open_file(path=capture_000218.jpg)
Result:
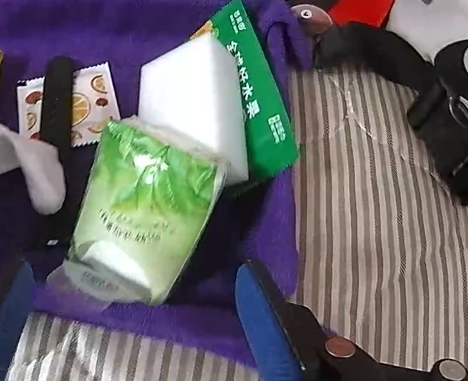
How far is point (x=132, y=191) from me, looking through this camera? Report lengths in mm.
160 mm
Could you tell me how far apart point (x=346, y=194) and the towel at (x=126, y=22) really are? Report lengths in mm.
186 mm
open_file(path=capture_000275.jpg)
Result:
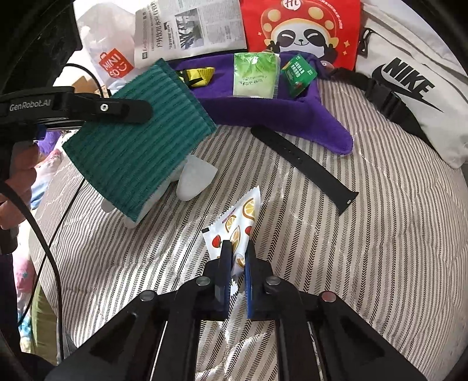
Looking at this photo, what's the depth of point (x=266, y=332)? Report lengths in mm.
102 mm
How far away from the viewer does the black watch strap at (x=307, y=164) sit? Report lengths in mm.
163 mm
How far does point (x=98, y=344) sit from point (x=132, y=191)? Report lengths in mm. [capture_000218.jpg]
85 mm
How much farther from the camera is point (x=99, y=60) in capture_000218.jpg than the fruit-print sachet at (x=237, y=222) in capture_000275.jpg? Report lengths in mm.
138 mm
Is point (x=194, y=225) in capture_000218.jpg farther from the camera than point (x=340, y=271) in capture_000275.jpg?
Yes
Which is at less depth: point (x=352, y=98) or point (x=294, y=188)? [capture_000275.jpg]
Point (x=294, y=188)
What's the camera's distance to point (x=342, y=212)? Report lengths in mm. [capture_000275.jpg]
135 mm
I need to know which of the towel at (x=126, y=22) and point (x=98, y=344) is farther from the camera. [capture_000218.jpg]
The towel at (x=126, y=22)
